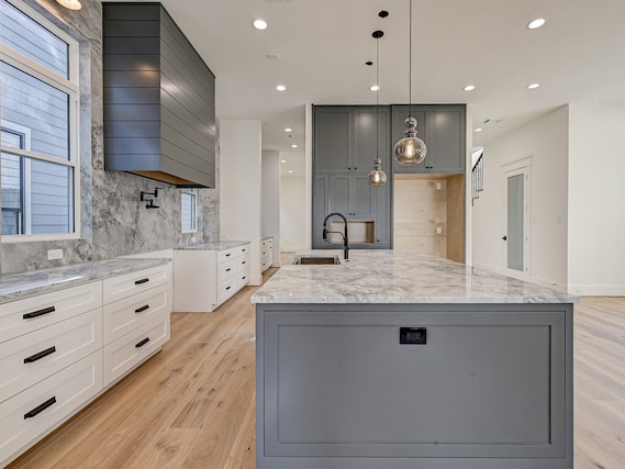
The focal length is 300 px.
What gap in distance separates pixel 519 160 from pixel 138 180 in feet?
22.0

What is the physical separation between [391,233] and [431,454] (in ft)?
12.4

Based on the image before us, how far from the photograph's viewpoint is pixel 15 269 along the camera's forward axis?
198cm

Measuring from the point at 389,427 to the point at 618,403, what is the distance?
6.01ft

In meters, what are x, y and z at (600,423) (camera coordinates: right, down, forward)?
(1.72, 1.13, 1.77)

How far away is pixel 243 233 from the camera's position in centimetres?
583

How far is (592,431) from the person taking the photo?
5.60ft

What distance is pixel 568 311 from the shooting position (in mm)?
1270

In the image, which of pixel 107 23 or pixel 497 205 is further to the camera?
pixel 497 205

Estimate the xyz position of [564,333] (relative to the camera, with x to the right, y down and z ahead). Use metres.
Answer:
(1.08, 0.42, 1.27)

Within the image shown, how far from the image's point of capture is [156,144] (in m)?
2.77

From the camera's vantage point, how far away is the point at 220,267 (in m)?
4.35

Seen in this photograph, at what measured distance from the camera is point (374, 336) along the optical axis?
1.32 metres

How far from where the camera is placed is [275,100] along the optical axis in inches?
190

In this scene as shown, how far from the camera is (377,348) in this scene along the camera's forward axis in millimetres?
1323

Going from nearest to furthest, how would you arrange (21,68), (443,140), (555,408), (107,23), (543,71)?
(555,408)
(21,68)
(107,23)
(543,71)
(443,140)

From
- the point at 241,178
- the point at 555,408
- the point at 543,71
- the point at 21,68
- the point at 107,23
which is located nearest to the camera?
the point at 555,408

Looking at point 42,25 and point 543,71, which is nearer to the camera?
point 42,25

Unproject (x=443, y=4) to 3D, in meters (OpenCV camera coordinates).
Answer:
(1.16, -2.03, 2.64)

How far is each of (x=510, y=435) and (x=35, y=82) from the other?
12.1 ft

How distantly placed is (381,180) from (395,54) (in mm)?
1460

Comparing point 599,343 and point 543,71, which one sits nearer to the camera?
point 599,343

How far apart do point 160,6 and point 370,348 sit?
3334 mm
